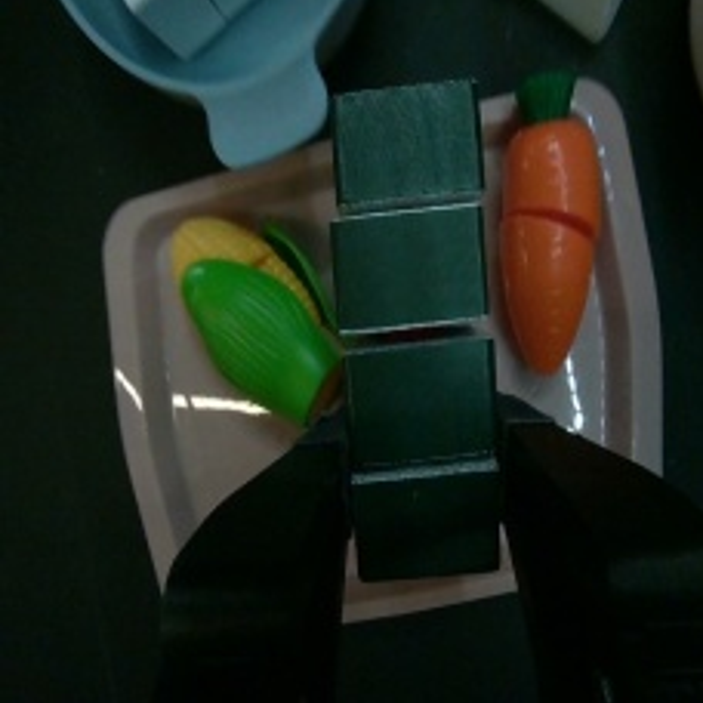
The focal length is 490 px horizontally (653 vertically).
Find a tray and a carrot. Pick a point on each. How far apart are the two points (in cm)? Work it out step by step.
Tray: at (189, 442), depth ≈ 21.4 cm
Carrot: at (553, 201), depth ≈ 16.9 cm
Gap in the image plane ≈ 16.2 cm
Depth gap = 21.4 - 16.9 = 4.5 cm
Total distance = sqrt(gap in the image plane^2 + depth gap^2) = sqrt(16.2^2 + 4.5^2) = 16.8 cm
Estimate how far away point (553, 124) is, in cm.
17.1
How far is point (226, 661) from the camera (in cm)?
7.0
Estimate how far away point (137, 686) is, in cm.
22.3
